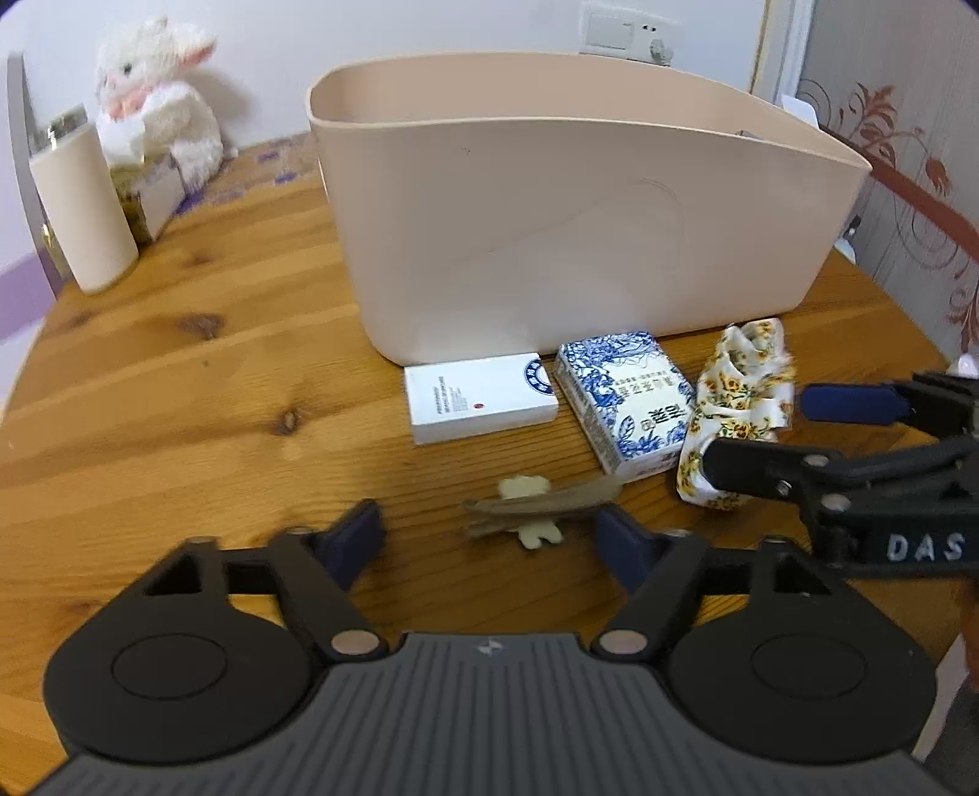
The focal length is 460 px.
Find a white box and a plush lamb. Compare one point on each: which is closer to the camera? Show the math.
White box: pixel (474, 396), depth: about 18.2 cm
Plush lamb: pixel (151, 114), depth: about 28.7 cm
Depths: 18.2 < 28.7
Closer: white box
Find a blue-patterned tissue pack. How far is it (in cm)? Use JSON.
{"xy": [630, 399], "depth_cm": 17.3}
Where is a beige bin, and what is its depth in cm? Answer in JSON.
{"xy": [518, 202], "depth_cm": 13.8}
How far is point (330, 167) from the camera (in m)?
0.13
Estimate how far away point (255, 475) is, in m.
0.17
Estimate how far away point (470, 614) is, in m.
0.14
